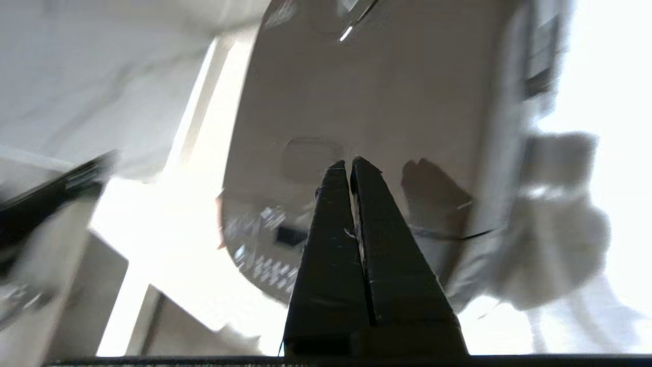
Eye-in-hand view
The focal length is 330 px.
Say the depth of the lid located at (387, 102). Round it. 9 inches.
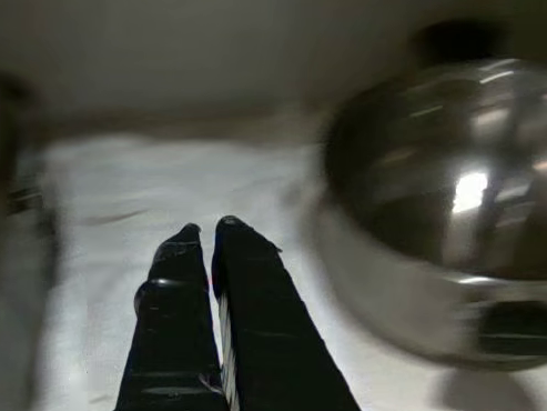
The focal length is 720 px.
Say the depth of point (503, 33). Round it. 29 inches.
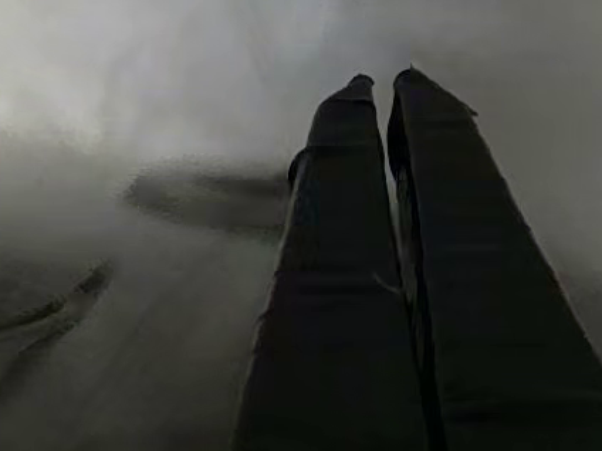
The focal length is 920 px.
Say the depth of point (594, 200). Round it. 18 inches.
